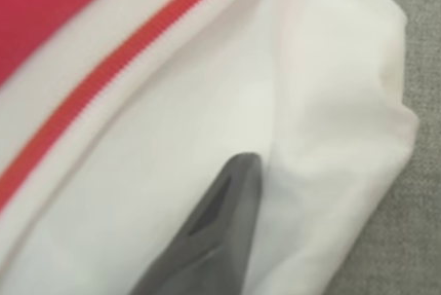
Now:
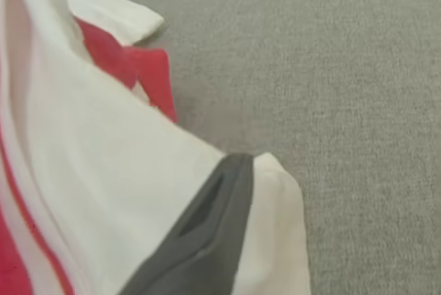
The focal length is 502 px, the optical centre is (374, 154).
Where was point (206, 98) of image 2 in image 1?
out of view
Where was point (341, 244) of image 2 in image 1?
out of view
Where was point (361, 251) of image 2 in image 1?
out of view
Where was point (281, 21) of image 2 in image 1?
out of view
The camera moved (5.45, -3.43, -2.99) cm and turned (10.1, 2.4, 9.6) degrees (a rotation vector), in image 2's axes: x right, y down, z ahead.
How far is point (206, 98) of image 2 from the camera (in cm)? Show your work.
In image 1: out of view, so can't triangulate
Depth by eye ≈ 21.5 cm
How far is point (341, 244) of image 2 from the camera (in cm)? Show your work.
In image 1: out of view, so can't triangulate
Depth by eye ≈ 15.8 cm
